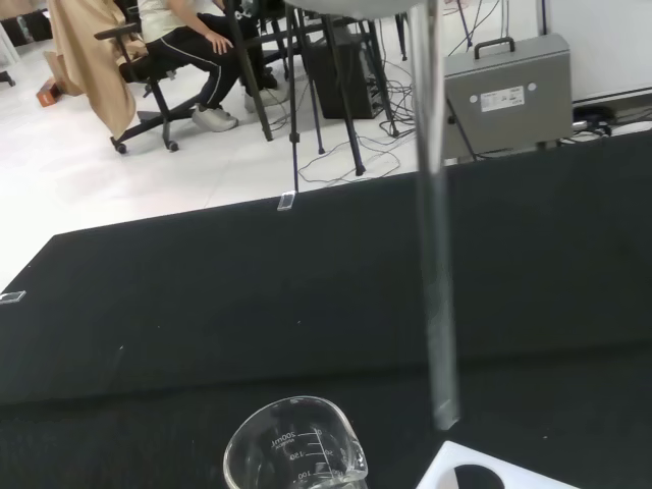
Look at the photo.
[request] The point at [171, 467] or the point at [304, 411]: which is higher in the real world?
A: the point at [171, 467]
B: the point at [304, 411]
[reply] B
